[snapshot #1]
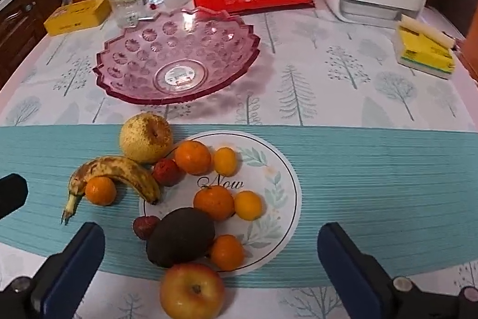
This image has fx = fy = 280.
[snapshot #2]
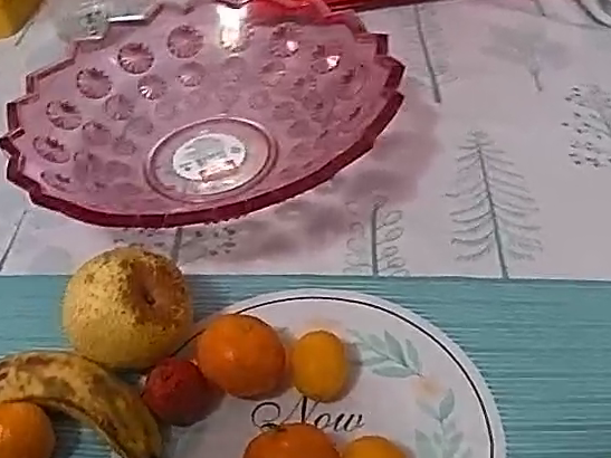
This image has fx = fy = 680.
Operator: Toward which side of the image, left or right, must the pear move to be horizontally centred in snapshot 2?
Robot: Right
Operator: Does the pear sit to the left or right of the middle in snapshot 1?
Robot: Left
